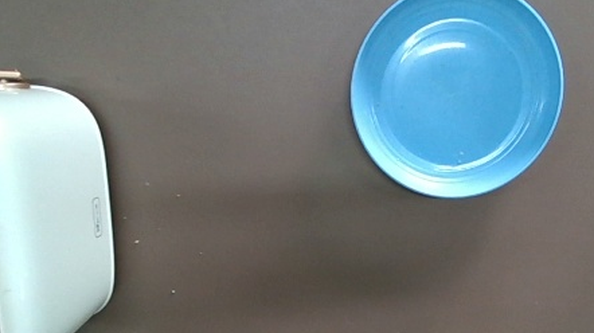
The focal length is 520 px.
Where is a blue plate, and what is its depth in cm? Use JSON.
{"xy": [457, 78], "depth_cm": 49.6}
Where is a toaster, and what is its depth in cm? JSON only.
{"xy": [12, 145], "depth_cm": 36.4}
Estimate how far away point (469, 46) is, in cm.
48.8
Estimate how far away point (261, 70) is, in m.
0.495
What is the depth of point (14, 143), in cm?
36.6
